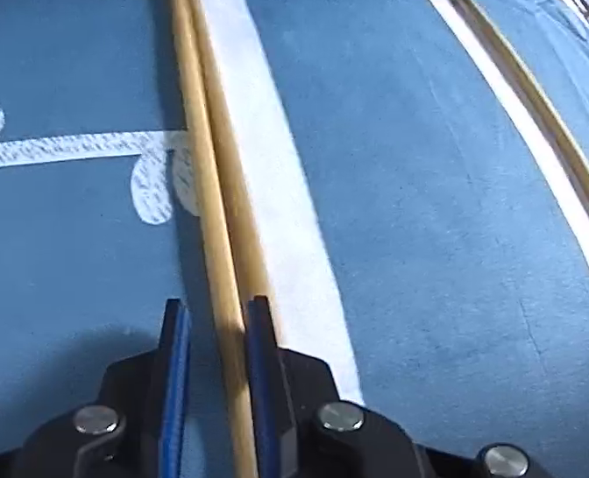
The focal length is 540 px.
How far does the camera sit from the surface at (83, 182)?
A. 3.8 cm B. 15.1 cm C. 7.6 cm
B
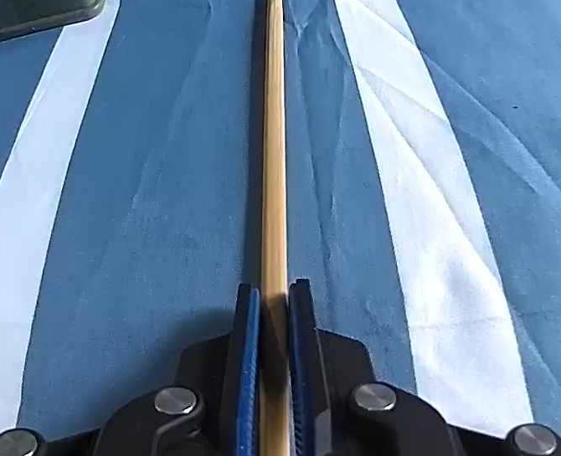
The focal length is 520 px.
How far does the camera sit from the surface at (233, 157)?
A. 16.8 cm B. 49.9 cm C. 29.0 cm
A
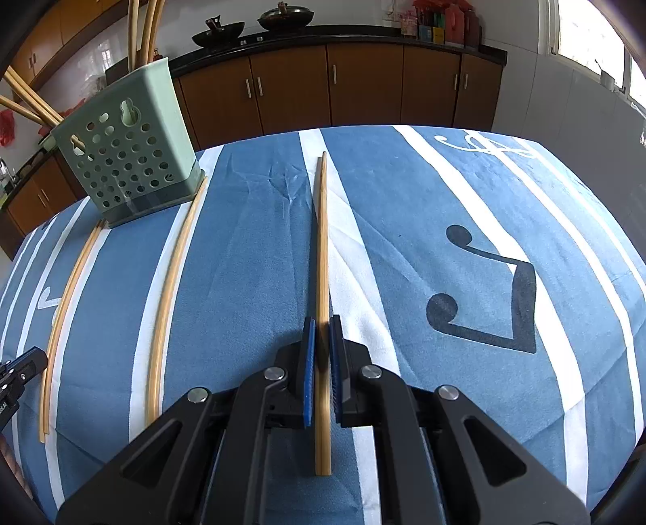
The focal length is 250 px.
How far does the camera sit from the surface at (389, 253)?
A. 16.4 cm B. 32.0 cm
A
